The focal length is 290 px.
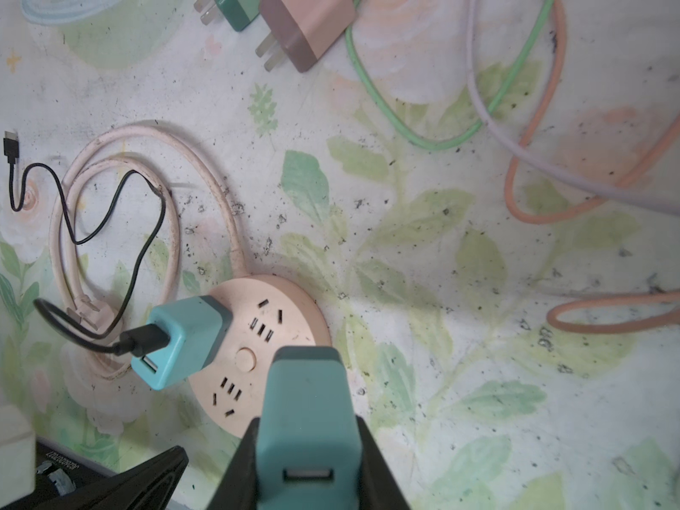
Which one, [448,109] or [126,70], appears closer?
[448,109]

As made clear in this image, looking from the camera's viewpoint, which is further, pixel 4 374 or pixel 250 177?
pixel 4 374

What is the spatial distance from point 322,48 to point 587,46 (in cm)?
14.0

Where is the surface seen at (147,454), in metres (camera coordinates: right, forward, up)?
(-0.174, 0.231, -0.168)

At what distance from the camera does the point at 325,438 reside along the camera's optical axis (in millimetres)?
66

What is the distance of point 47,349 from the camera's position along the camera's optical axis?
25.9 cm

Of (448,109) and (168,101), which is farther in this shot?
(168,101)

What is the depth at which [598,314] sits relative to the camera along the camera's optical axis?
0.164 m

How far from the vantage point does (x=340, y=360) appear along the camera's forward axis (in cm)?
10.0

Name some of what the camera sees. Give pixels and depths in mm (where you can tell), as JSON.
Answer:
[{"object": "black cable", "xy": [110, 213]}, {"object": "plug", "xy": [304, 388], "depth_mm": 81}, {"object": "orange cable", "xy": [534, 219]}, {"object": "green cable", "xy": [438, 145]}, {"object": "round button", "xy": [245, 358], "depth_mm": 175}]

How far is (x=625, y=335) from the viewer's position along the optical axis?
0.530 ft

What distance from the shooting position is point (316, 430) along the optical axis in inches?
2.66

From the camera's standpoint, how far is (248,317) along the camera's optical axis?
0.177 metres

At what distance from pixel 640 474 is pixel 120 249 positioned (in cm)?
37.6

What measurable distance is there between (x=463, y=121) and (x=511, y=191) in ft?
0.154

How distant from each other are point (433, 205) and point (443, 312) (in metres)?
0.061

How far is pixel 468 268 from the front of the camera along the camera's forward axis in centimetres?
17.7

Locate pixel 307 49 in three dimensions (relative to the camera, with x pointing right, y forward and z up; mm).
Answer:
(-22, 181, 118)
